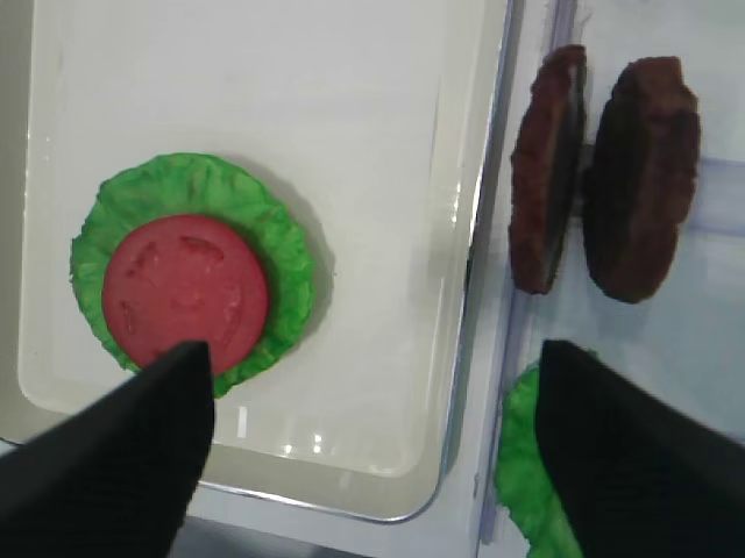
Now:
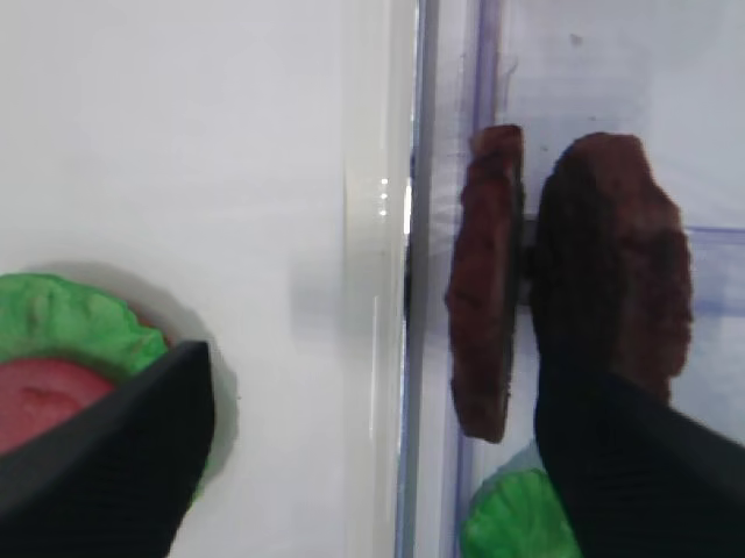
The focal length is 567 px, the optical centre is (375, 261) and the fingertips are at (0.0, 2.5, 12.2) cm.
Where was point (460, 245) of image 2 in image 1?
[527, 118]
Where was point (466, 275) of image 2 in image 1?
[529, 137]
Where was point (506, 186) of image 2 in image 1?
[567, 77]
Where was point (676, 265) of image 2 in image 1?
[688, 134]
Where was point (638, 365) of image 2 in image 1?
[651, 210]
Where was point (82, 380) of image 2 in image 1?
[224, 236]
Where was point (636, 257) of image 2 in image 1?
[658, 128]
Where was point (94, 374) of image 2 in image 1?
[233, 233]
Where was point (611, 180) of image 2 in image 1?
[650, 80]
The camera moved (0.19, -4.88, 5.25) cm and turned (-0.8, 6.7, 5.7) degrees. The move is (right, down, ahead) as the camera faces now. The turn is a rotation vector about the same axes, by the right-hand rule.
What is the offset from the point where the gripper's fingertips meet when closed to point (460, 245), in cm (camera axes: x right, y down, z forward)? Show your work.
In image 1: (527, 118)
Lens distortion: small
Corrected for the turn = (527, 118) rotated by (0.8, -6.7, -5.7) degrees = (443, 102)
Disparity in y = 102 - 245 = -143 px
Pixels from centre = 102 - 261 = -159 px
Depth = (focal length × move down - pixels from centre × move ahead) / disparity = (567 × (-4.88) - (-159) × 5.25) / (-143) = (-2766.96 - (-834.75)) / (-143) = -1932.21 / (-143) = 13.5 cm
Right of the camera = (x - centre x) × depth / focal length = (460 - 375) × 13.5 / 567 = 2.0 cm
Down from the camera = (y - centre y) × depth / focal length = (245 - 261) × 13.5 / 567 = -0.4 cm
Offset = (right, down, depth) - fingertips = (2.0, -0.4, 13.5) - (0.0, 2.5, 12.2) = (2.0, -2.9, 1.3) cm
Between the fingers? no
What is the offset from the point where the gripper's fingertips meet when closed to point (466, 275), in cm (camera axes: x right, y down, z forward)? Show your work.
In image 1: (529, 137)
Lens distortion: small
Corrected for the turn = (529, 137) rotated by (0.8, -6.7, -5.7) degrees = (447, 120)
Disparity in y = 120 - 275 = -155 px
Pixels from centre = 120 - 261 = -141 px
Depth = (focal length × move down - pixels from centre × move ahead) / disparity = (567 × (-4.88) - (-141) × 5.25) / (-155) = (-2766.96 - (-740.25)) / (-155) = -2026.71 / (-155) = 13.1 cm
Right of the camera = (x - centre x) × depth / focal length = (466 - 375) × 13.1 / 567 = 2.1 cm
Down from the camera = (y - centre y) × depth / focal length = (275 - 261) × 13.1 / 567 = 0.3 cm
Offset = (right, down, depth) - fingertips = (2.1, 0.3, 13.1) - (0.0, 2.5, 12.2) = (2.1, -2.2, 0.9) cm
Between the fingers? no
